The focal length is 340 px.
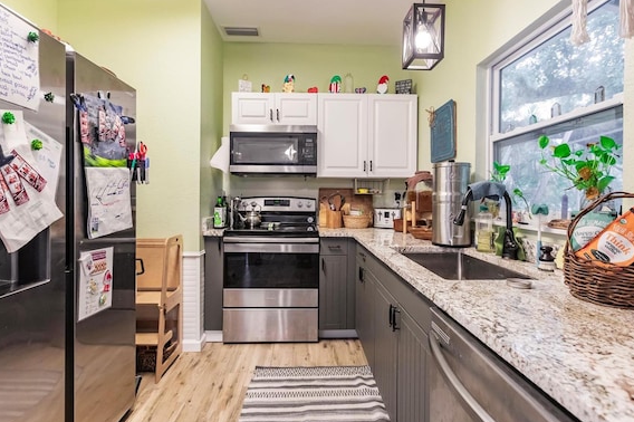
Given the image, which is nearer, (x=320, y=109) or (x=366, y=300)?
(x=366, y=300)

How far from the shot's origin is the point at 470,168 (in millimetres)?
2179

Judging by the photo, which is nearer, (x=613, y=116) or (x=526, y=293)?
(x=526, y=293)

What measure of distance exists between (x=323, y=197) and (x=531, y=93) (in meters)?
1.99

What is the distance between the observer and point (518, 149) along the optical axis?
1948 mm

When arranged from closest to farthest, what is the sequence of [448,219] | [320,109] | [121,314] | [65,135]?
[65,135]
[121,314]
[448,219]
[320,109]

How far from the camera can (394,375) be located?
5.36 ft

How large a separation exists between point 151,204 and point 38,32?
163 cm

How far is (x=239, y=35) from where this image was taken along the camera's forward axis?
10.4ft

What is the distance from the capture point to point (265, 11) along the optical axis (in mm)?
2761

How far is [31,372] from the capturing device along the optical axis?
45.0 inches

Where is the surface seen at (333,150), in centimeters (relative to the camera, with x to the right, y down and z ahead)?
(15, -56, 312)

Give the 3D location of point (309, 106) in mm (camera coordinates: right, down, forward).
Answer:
(-68, -956, 3079)

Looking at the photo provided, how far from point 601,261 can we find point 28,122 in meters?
1.76

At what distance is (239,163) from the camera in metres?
2.92

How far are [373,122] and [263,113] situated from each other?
39.8 inches

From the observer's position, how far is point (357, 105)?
312 cm

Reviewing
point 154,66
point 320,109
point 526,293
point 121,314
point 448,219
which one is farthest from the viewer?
point 320,109

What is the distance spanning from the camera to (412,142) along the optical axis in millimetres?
3171

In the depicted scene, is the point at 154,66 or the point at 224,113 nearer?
the point at 154,66

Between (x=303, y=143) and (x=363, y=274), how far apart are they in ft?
4.09

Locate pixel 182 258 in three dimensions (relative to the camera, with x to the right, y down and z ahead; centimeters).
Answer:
(-104, 36, 262)

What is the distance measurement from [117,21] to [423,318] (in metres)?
2.95
